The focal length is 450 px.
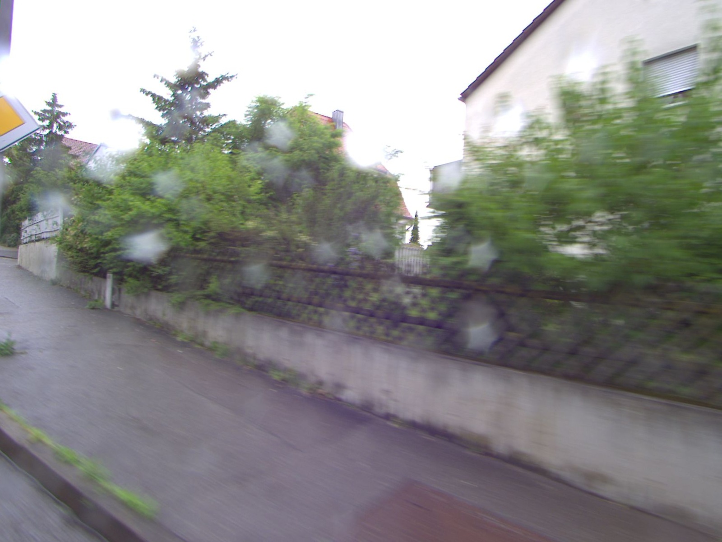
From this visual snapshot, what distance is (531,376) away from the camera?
147 inches

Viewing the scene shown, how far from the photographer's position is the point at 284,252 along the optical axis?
686 centimetres

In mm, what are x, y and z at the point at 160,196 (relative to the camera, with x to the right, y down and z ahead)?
(-3815, -1352, 8454)

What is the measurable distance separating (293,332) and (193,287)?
2.60 meters

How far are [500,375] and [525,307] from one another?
0.90m

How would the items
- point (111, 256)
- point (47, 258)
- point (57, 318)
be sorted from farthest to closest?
point (47, 258) > point (111, 256) > point (57, 318)

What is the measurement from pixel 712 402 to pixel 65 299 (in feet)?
38.5

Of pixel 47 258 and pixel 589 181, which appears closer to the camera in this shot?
pixel 589 181

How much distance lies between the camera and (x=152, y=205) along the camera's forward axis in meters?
8.75

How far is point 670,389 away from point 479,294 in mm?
1652

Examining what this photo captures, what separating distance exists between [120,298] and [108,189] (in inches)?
98.1

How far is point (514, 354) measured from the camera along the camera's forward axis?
369 cm

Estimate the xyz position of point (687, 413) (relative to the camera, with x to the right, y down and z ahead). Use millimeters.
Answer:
(2155, 906, 2939)

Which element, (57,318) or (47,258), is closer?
(57,318)

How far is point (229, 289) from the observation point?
6319 millimetres

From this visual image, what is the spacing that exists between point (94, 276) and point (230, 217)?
4777 mm

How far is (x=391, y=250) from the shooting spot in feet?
33.9

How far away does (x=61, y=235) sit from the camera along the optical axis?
11737 millimetres

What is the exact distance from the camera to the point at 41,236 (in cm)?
1458

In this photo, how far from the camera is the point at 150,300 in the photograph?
8.03 metres

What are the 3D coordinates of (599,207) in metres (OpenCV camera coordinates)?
(1.78, -0.46, 3.36)

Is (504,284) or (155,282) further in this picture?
(155,282)

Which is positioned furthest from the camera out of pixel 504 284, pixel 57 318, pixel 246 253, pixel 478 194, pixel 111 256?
pixel 111 256
